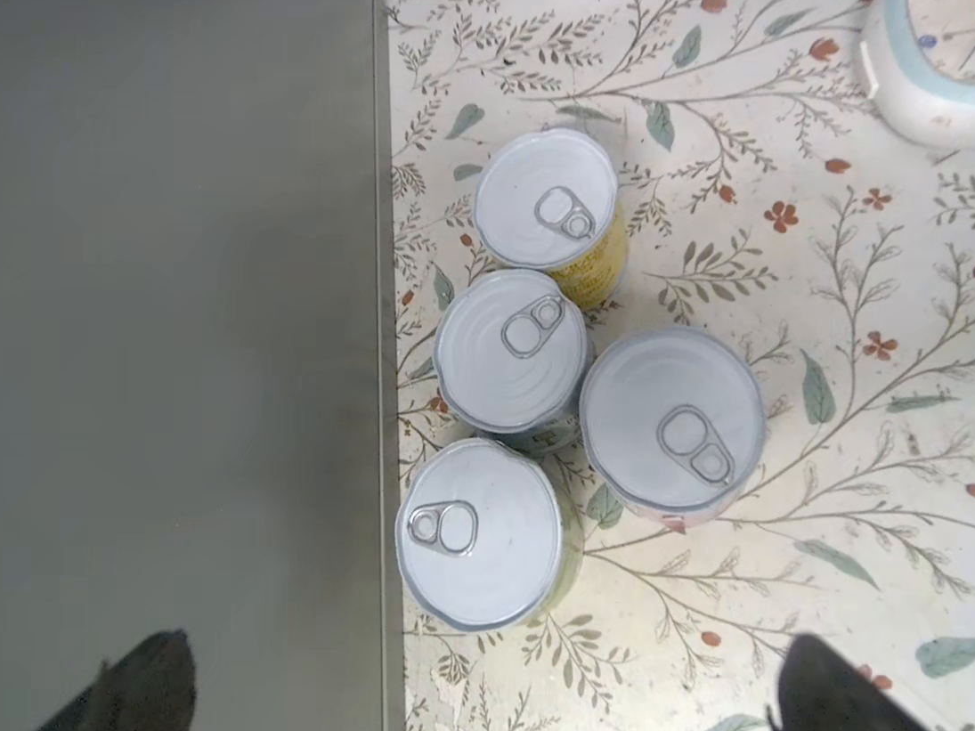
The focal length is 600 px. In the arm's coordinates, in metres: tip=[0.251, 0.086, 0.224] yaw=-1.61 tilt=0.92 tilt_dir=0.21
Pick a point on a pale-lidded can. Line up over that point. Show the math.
Pale-lidded can: pixel (548, 215)
Where the gripper would land: (616, 626)
Offset right in the picture ≈ -0.012 m
Offset up in the picture ≈ 0.177 m
Picture right, in the arm's axes = (cos(yaw), sin(yaw)) = (cos(-1.61), sin(-1.61)) = (-0.039, -0.999)
Picture up, in the arm's axes = (-sin(yaw), cos(yaw)) = (0.999, -0.039)
Move = offset right × picture right + offset up × picture up = -0.012 × (-0.039, -0.999) + 0.177 × (0.999, -0.039) = (0.177, 0.005) m
New position = tip + move = (0.251, 0.086) + (0.177, 0.005) = (0.428, 0.091) m
Length of the move = √(0.177² + 0.005²) = 0.177 m
Lined up before the move (within 0.02 m)? 0.177 ≥ 0.02, so no
